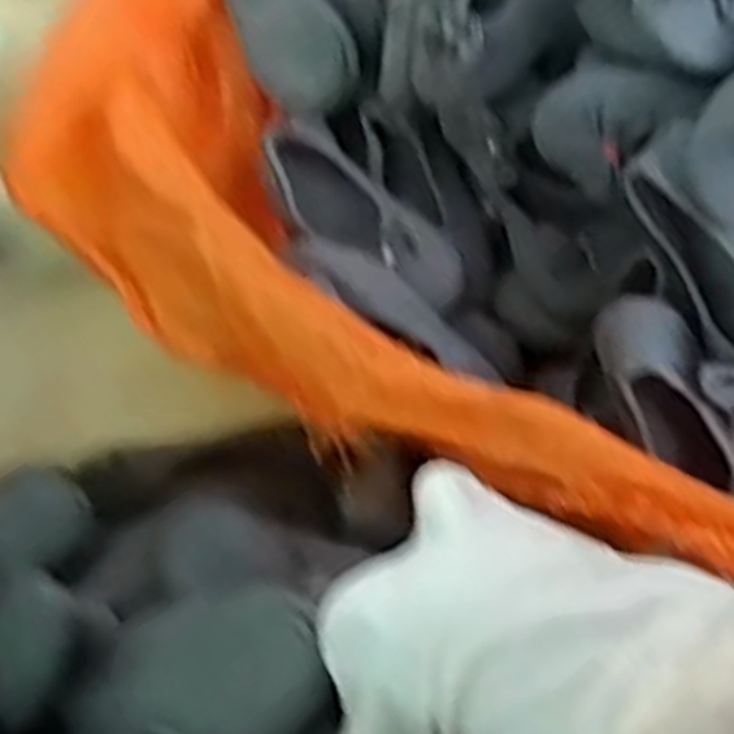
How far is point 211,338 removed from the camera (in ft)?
2.715

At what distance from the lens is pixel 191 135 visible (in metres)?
1.003

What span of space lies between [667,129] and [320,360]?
0.300 meters

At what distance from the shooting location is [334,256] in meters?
0.818

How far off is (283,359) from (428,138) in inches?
11.10

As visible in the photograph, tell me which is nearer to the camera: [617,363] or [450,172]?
[617,363]

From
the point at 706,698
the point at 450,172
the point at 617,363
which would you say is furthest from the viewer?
the point at 450,172

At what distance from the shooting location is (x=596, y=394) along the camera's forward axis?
760 mm

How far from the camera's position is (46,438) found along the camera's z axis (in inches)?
43.43

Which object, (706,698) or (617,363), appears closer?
(706,698)

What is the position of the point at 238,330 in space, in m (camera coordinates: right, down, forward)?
(-0.095, -0.029, 0.787)

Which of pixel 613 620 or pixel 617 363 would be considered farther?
pixel 617 363

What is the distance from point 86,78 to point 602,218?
50.4 cm

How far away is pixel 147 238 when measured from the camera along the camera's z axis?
865 millimetres

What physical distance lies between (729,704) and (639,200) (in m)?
0.378

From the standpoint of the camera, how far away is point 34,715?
0.743 m

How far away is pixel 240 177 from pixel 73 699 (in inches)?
19.84

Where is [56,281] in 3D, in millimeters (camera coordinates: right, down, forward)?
(-318, -92, 1094)

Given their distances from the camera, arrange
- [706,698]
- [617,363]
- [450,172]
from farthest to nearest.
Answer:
[450,172] > [617,363] > [706,698]

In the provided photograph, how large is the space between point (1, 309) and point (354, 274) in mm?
454

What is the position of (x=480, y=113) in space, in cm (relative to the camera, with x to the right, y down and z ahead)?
(9.4, -20.9, 80.3)

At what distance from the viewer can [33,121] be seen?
93.4 centimetres

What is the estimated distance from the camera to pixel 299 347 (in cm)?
73.1
